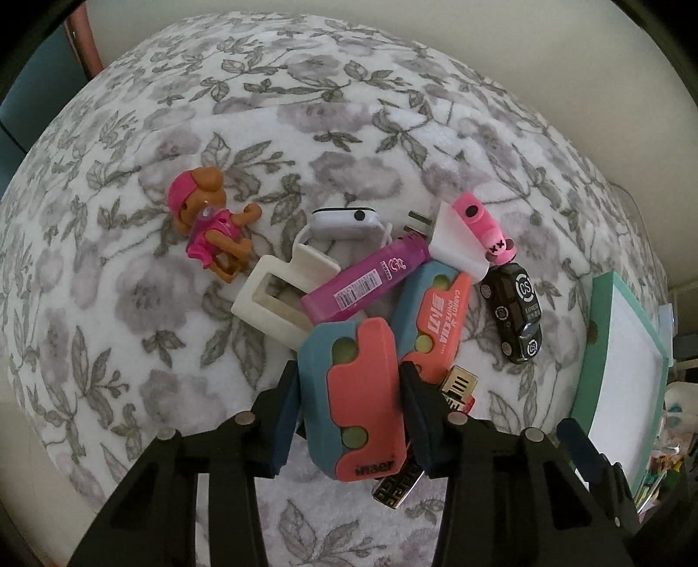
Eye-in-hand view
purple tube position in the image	(x=366, y=275)
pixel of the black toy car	(x=517, y=319)
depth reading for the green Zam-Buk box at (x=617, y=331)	no green Zam-Buk box in this image
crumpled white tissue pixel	crumpled white tissue not visible
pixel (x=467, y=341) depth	16.3 centimetres
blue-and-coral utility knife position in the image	(x=353, y=393)
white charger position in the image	(x=344, y=218)
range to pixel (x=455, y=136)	19.3 centimetres
